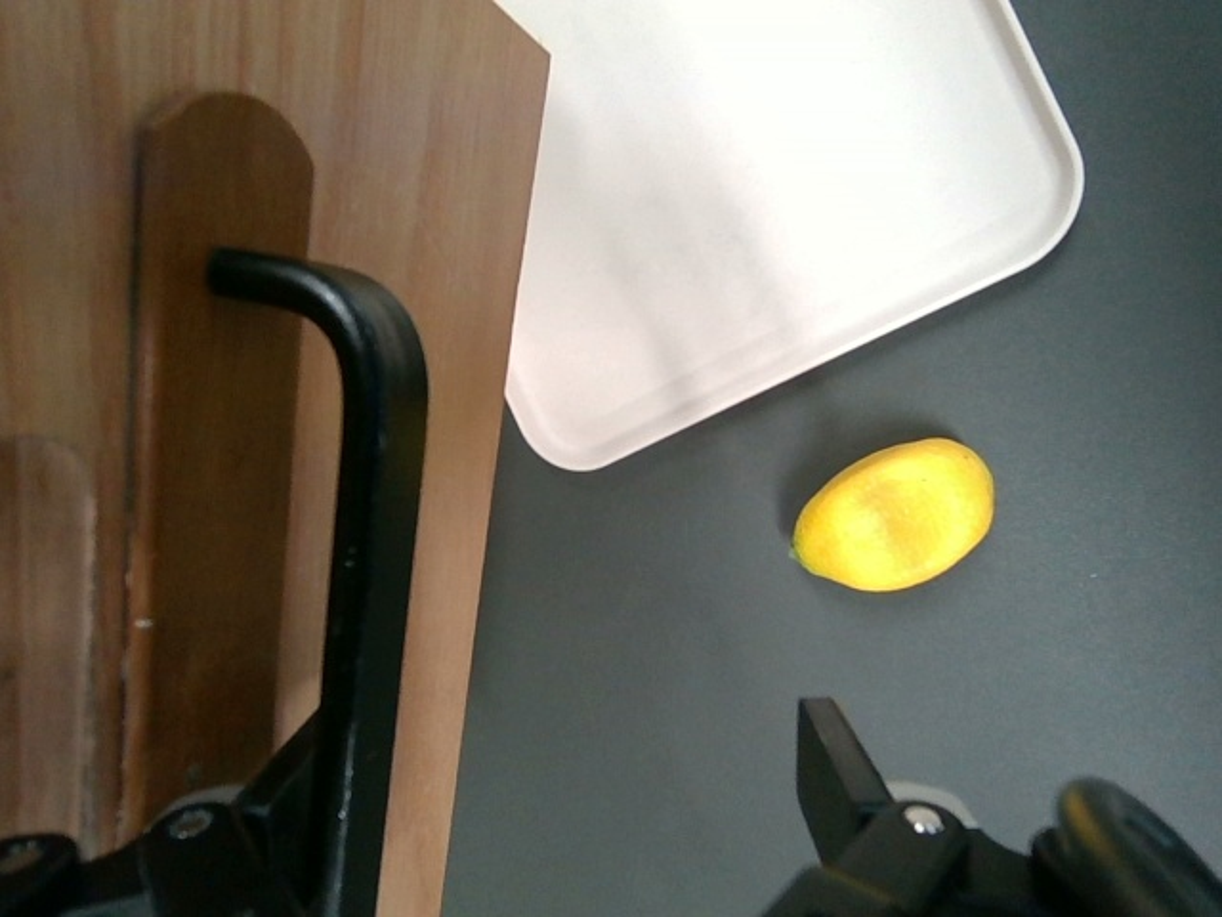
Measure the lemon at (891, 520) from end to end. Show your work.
Physical size: about 8.3 cm
Endpoints: (804, 565), (990, 471)
Size in pixels = sqrt((990 - 804)^2 + (565 - 471)^2) = 208 px
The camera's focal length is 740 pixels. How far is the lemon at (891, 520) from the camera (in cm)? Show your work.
Depth = focal length * physical size / size in pixels = 740 * 8.3 / 208 = 29.5 cm
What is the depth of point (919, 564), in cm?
29.6
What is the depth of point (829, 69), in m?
0.31
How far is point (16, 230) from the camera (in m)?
0.09
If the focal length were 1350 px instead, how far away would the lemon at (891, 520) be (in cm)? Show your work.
Depth = focal length * physical size / size in pixels = 1350 * 8.3 / 208 = 53.9 cm
